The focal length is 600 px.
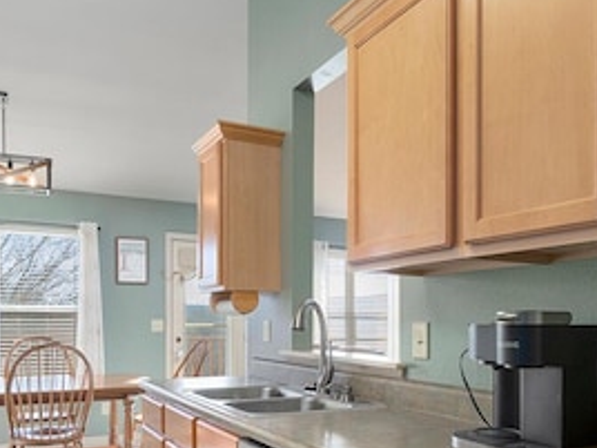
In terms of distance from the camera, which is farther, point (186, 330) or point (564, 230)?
point (186, 330)

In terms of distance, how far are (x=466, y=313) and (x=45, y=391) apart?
130 inches

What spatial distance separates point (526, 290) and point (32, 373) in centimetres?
489

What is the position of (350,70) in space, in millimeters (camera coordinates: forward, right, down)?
(1948, 168, -455)

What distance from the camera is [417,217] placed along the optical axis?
1.56 m

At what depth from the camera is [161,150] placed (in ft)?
16.3

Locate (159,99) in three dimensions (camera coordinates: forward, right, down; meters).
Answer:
(4.07, -0.87, -0.75)

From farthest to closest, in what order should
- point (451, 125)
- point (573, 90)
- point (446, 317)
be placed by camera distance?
point (446, 317), point (451, 125), point (573, 90)

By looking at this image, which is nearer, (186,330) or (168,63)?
(168,63)

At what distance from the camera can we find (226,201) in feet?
9.24

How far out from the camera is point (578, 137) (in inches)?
44.6

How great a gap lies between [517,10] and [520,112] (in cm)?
21

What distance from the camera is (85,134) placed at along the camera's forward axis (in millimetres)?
4656

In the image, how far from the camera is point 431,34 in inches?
62.0

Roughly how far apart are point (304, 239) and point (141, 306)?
3.60 m

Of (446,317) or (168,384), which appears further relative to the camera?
(168,384)

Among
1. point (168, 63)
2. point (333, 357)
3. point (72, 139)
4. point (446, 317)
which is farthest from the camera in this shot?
point (72, 139)

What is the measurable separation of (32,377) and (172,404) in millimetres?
3057

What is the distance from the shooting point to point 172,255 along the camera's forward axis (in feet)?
20.3

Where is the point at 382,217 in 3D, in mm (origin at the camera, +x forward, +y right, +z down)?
(1701, 238, -8)

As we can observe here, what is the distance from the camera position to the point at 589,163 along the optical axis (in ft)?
3.63

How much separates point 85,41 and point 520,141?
2.70 metres

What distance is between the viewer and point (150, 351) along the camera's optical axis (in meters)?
5.98
